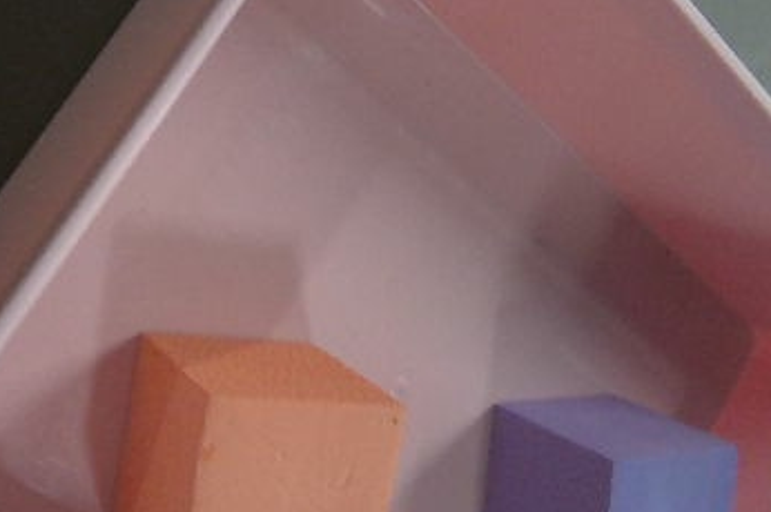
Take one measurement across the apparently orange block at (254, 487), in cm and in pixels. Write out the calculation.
True span ≈ 8.0 cm
Opposite edges: (121, 470), (389, 505)
Span in the image = √((389 − 121)² + (505 − 470)²) = 270 px
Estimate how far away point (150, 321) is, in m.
0.320
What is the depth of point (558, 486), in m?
0.355
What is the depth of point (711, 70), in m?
0.291
